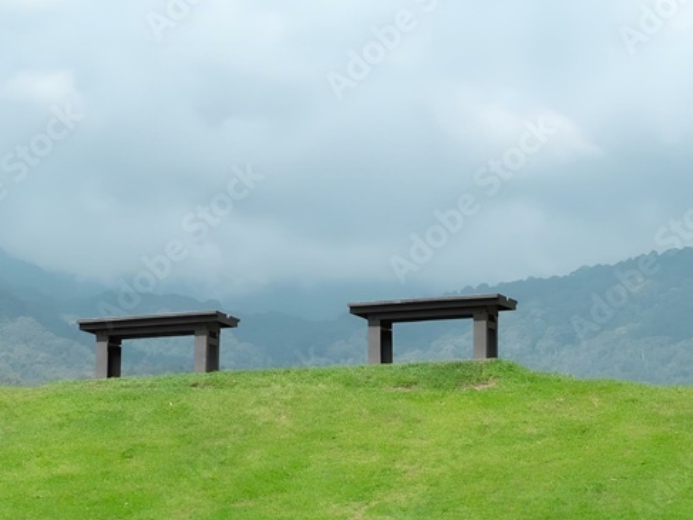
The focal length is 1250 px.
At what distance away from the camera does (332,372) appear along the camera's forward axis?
101 ft

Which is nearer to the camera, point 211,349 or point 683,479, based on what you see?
point 683,479

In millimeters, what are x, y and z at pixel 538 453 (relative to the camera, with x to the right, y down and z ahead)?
(3718, 3754, 24480)

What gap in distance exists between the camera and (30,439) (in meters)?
26.9

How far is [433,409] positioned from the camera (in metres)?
27.7

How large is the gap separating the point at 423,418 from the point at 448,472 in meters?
3.31

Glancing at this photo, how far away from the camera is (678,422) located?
2573 centimetres

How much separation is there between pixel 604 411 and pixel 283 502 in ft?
25.2

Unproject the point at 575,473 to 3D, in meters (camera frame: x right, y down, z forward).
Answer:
(4.21, 3.93, 23.28)

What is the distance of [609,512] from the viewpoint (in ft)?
70.6

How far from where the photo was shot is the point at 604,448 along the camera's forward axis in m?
24.5

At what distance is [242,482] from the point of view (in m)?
24.0

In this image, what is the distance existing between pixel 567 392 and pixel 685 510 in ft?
23.5

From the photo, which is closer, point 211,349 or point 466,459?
point 466,459

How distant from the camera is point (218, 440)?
26.2 metres

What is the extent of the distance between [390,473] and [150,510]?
4590mm

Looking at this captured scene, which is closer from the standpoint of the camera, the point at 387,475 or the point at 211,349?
the point at 387,475

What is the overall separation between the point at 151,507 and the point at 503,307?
12.3m

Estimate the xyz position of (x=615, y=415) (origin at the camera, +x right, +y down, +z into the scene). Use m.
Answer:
(5.62, 3.25, 26.45)

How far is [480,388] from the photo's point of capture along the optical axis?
2902 cm

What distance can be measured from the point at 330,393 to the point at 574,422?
5.77 meters
